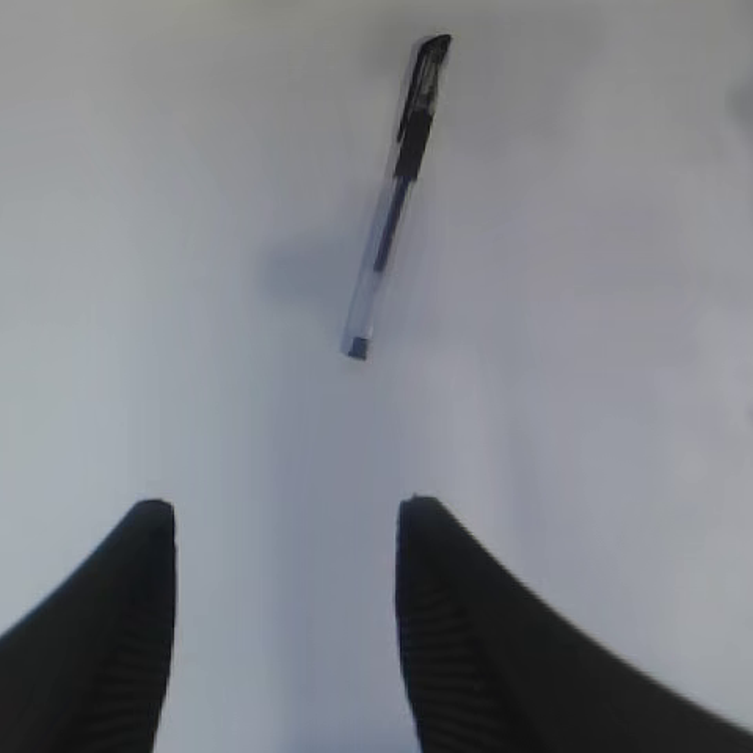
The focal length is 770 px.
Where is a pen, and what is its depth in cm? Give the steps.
Position in the image: (421, 101)
Opposite edges: (353, 358), (438, 36)
Span in pixels = √((438 − 353)² + (358 − 36)²) = 333 px
True span ≈ 14.9 cm
Distance from the camera = focal length × true span ÷ span in pixels = 770 × 14.9 ÷ 333 = 34.5 cm
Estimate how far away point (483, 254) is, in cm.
34.8
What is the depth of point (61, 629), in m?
0.082
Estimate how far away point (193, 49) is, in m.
0.335
